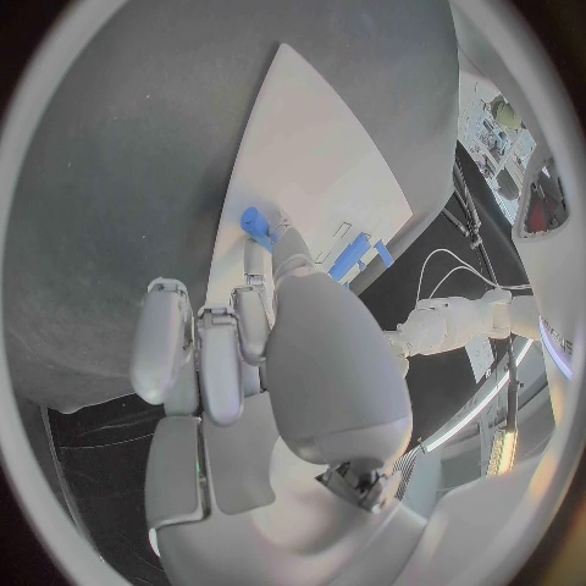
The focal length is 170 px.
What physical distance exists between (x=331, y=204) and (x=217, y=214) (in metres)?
0.101

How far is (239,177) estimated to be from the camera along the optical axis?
0.085 meters

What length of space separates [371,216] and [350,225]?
64mm

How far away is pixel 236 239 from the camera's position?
0.120 meters

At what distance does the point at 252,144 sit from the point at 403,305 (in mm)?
862

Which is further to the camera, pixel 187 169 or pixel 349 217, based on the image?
pixel 349 217

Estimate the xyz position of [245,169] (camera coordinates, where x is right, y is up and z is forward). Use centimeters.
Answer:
(-2.3, 5.6, 8.2)

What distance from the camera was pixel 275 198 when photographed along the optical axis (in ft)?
0.358

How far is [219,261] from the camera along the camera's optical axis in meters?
0.127

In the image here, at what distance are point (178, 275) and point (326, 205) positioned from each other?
0.137 metres

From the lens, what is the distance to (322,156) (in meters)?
0.100

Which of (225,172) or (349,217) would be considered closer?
(225,172)

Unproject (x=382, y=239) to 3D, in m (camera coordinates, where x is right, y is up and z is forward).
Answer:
(0.196, 0.086, 0.302)

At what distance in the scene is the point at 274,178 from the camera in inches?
3.80

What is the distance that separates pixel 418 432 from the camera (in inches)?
29.38

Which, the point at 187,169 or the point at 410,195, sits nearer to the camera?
the point at 187,169

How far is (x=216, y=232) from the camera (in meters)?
0.110

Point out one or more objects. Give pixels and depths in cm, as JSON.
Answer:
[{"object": "board", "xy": [318, 147], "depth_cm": 9.2}]
